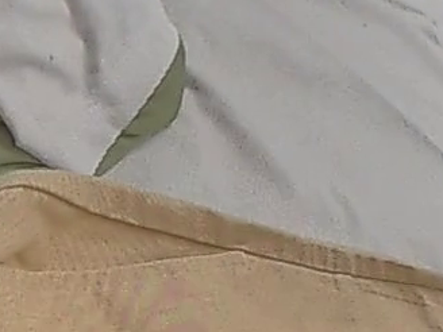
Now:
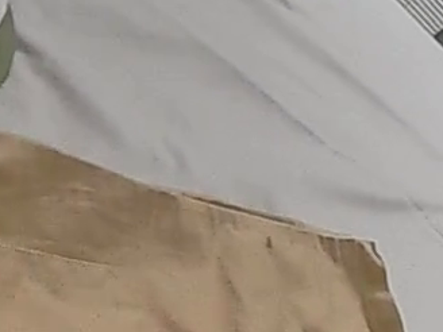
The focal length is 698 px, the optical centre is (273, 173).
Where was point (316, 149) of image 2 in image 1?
out of view
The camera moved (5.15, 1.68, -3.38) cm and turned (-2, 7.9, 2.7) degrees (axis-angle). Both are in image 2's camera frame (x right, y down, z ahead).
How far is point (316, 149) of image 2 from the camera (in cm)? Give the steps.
In image 1: out of view, so can't triangulate
Estimated depth ≈ 64.4 cm
